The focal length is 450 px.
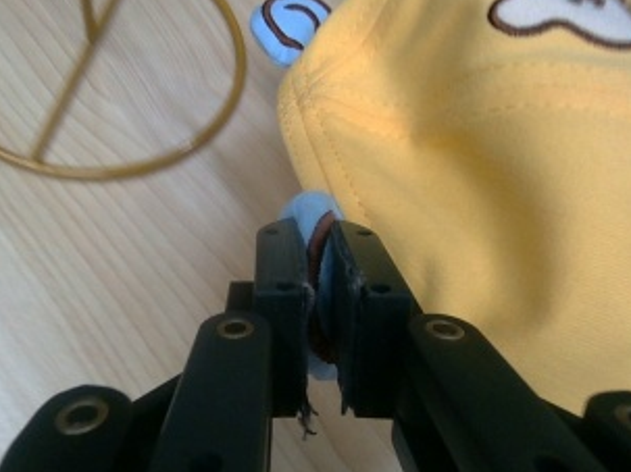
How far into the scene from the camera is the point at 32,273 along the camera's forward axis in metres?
0.18

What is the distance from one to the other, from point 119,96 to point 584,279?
0.21 metres

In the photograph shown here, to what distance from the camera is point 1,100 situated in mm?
202

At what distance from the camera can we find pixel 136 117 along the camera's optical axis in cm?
22.2

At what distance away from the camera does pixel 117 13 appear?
9.42 inches

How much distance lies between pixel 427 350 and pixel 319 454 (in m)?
0.15

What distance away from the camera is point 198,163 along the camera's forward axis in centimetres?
22.4

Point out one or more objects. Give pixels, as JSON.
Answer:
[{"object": "cap", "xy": [536, 177]}]

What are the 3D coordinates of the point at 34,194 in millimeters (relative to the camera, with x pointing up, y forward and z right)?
(19, 193, -128)

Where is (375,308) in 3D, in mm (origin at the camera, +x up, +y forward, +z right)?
(-12, 78, 10)

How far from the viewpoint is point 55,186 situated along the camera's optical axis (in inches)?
7.75

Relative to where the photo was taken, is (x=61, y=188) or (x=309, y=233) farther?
(x=61, y=188)

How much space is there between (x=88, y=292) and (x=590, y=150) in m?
0.19

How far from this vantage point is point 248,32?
0.26 metres

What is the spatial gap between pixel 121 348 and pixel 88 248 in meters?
0.05

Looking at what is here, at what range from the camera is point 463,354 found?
68 millimetres

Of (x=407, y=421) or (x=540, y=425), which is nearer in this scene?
(x=540, y=425)

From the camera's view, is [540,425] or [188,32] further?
[188,32]
